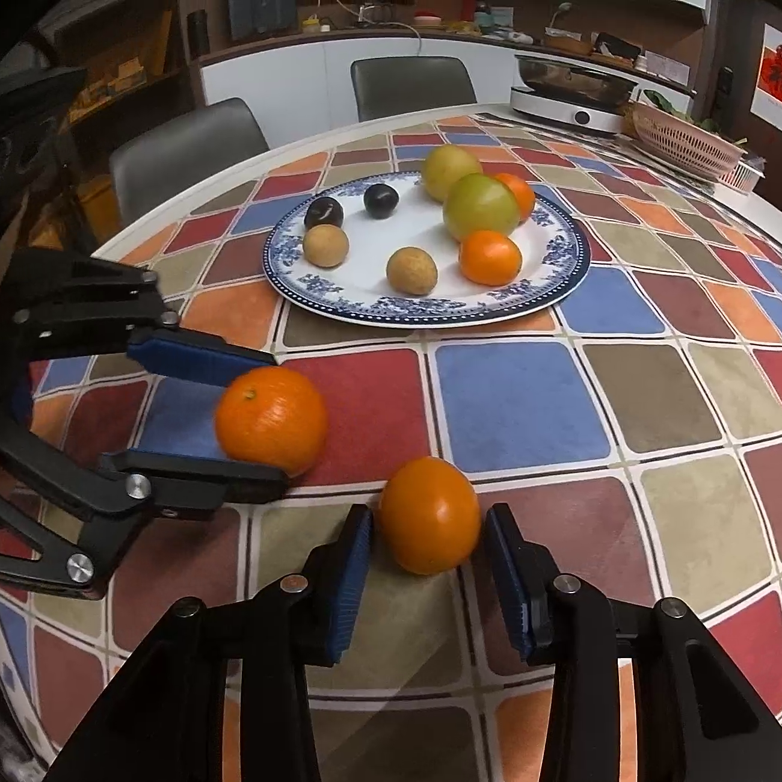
In the photo, the plate at <355, 292> appears, relative to the green fruit at <478, 202>, more to the left.
the on-screen vertical direction for getting the orange at <428, 517> to the green fruit at <478, 202> is up
Considering only the image's vertical axis, the way the orange at <428, 517> lies from the plate at <355, 292> is down.
